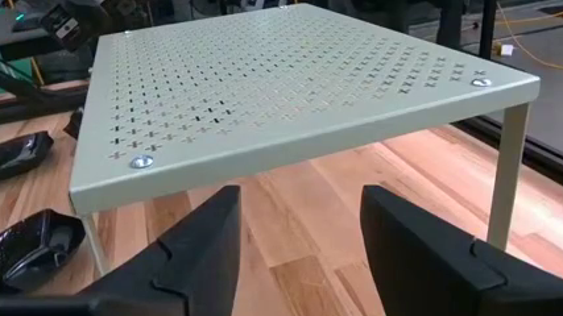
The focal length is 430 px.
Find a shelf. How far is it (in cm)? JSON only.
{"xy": [285, 75], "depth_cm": 26.3}
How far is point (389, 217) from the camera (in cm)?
8.5
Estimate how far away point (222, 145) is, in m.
0.186
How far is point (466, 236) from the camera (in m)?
0.075
